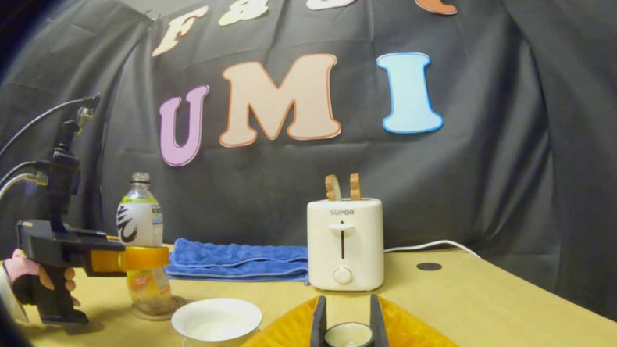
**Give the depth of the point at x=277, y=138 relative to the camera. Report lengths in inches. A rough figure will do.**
31

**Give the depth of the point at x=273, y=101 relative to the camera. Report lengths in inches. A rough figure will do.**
31

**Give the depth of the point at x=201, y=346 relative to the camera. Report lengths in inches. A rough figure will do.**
6

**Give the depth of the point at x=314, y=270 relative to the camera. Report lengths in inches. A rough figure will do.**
16

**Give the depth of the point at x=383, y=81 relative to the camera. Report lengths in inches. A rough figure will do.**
29

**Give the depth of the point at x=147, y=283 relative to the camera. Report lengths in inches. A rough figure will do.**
11

